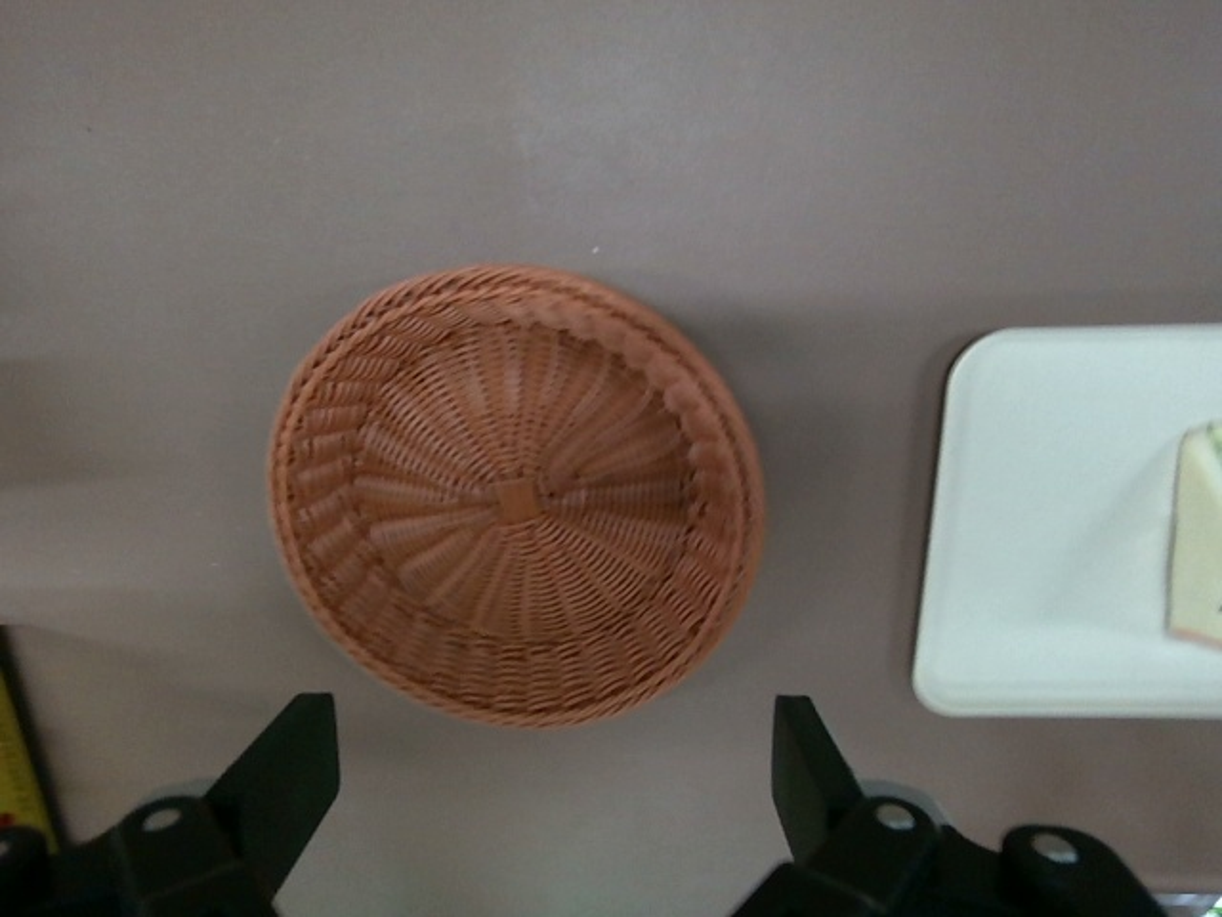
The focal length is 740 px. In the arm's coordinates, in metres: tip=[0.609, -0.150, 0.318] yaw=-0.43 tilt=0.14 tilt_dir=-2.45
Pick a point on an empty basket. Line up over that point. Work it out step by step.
Empty basket: pixel (516, 497)
Spot straight below the gripper: (623, 410)
Gap right in the picture ≈ -0.069 m
Gap up in the picture ≈ -0.057 m
Picture right, in the arm's axes = (cos(yaw), sin(yaw)) = (cos(-0.43), sin(-0.43)) = (0.909, -0.417)
Picture up, in the arm's axes = (-sin(yaw), cos(yaw)) = (0.417, 0.909)
Move = gap right · picture right + gap up · picture up = -0.069 · (0.909, -0.417) + (-0.057) · (0.417, 0.909) = (-0.086, -0.023) m
Goal = tip + move = (0.609, -0.150) + (-0.086, -0.023) = (0.523, -0.173) m
Distance to move = √((-0.086)² + (-0.023)²) = 0.089 m
Lined up before the move (within 0.02 m)? 0.089 ≥ 0.02, so no
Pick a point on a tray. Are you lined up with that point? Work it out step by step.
Tray: pixel (1051, 516)
Spot straight below the gripper: (623, 410)
Gap right in the picture ≈ 0.272 m
Gap up in the picture ≈ -0.073 m
Picture right, in the arm's axes = (cos(yaw), sin(yaw)) = (cos(-0.43), sin(-0.43)) = (0.909, -0.417)
Picture up, in the arm's axes = (-sin(yaw), cos(yaw)) = (0.417, 0.909)
Move = gap right · picture right + gap up · picture up = 0.272 · (0.909, -0.417) + (-0.073) · (0.417, 0.909) = (0.217, -0.180) m
Goal = tip + move = (0.609, -0.150) + (0.217, -0.180) = (0.826, -0.330) m
Distance to move = √(0.217² + (-0.180)²) = 0.282 m
Lined up (within 0.02 m)? 0.282 ≥ 0.02, so no
